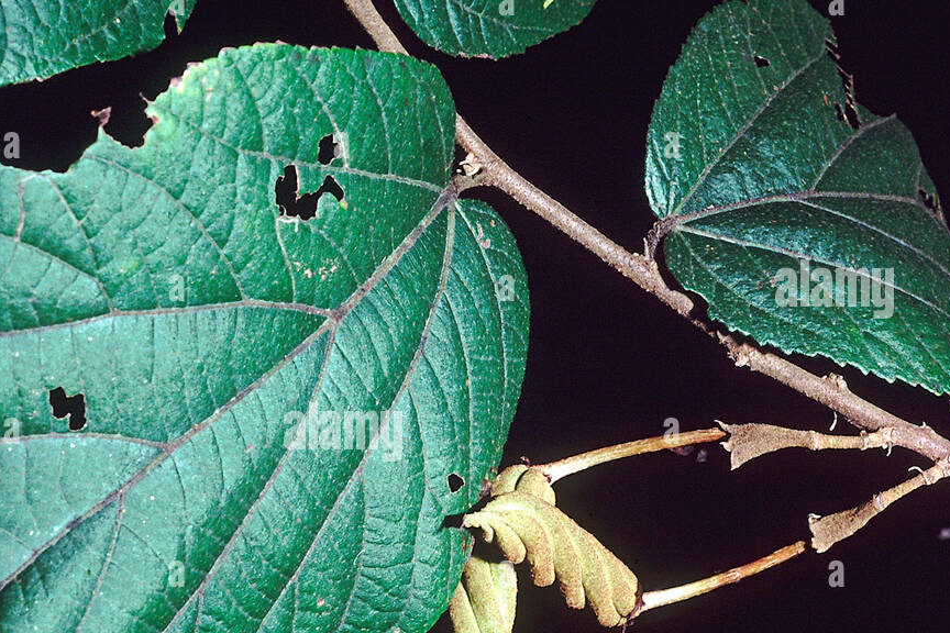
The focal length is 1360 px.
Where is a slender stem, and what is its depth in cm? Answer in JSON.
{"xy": [627, 452], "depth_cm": 21.1}
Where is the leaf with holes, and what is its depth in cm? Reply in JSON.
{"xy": [144, 428], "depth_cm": 18.0}
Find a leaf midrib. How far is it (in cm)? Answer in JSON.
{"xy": [134, 477], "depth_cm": 18.0}
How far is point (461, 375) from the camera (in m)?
0.199
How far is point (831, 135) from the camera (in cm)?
22.7
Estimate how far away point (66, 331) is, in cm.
17.6
